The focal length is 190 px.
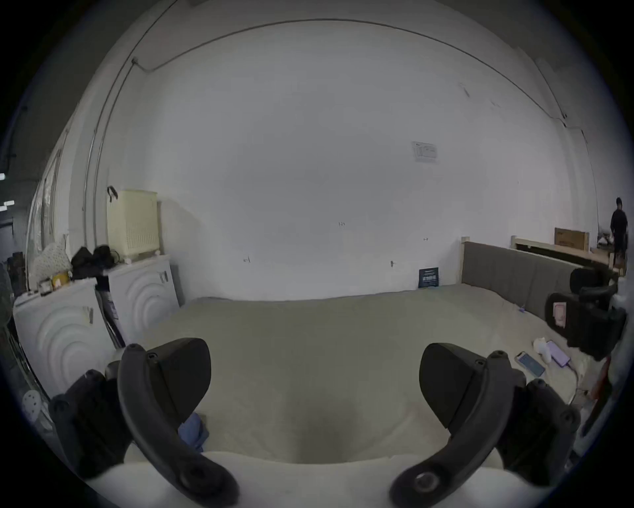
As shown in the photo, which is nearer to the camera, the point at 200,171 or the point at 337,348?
the point at 337,348

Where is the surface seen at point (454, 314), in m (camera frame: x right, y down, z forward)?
(0.683, 0.294, 0.741)

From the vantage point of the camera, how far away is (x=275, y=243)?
46.65 inches

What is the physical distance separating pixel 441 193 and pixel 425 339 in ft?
3.49

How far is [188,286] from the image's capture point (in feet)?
4.04

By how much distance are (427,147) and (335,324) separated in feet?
4.48

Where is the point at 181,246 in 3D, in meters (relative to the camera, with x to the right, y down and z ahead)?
(-1.037, -0.061, 1.183)

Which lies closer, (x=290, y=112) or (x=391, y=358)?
(x=391, y=358)

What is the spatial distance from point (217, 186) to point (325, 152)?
30.14 inches

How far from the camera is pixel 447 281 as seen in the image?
4.061ft

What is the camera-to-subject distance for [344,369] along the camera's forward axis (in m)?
0.53

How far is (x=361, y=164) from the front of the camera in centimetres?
111.2

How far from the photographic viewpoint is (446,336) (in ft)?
1.95

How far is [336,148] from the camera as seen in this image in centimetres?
109.3

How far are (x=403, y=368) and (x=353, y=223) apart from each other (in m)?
0.89

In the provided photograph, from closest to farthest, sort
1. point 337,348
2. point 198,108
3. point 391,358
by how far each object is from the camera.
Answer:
point 391,358
point 337,348
point 198,108

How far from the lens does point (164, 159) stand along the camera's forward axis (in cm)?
106.7
